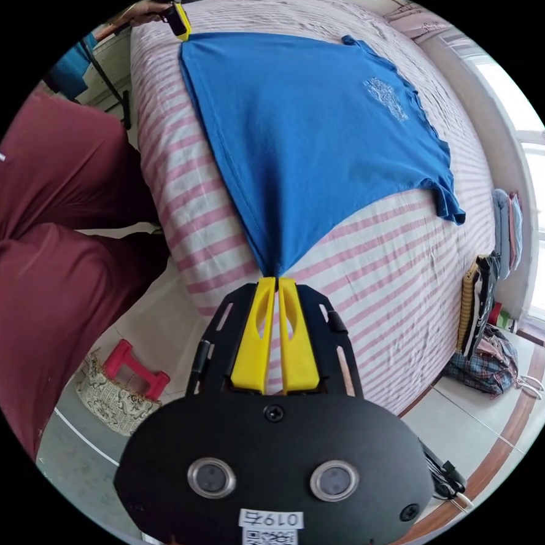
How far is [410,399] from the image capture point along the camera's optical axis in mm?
348

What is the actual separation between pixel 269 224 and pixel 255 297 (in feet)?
0.36

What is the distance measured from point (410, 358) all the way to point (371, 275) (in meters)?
0.27

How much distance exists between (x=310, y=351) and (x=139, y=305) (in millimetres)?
930

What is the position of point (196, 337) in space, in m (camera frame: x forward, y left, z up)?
(0.775, 0.384, -0.319)

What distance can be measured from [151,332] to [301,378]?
939 millimetres

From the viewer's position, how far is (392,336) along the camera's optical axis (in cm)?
26.7

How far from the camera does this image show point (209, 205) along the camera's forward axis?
6.66 inches

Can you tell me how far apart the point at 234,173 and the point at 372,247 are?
0.21 metres

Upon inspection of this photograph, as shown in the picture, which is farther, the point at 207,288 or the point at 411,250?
the point at 411,250

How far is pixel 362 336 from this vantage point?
248 mm

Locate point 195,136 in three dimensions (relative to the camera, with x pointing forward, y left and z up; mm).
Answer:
(152, 89, 157)

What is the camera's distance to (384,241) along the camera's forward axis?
0.24 meters

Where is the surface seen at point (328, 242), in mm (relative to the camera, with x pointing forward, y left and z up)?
(217, -74, 40)

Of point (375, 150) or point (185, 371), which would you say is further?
point (185, 371)

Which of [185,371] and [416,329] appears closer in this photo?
[416,329]

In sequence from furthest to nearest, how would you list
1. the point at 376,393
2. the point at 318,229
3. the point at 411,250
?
the point at 376,393 > the point at 411,250 > the point at 318,229

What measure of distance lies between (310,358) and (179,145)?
0.771 feet

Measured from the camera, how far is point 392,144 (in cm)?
21.8

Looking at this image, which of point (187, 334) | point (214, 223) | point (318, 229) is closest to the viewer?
point (214, 223)

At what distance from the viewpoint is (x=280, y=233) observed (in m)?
0.19

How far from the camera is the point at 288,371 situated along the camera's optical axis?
61 millimetres

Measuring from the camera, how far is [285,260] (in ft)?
0.63
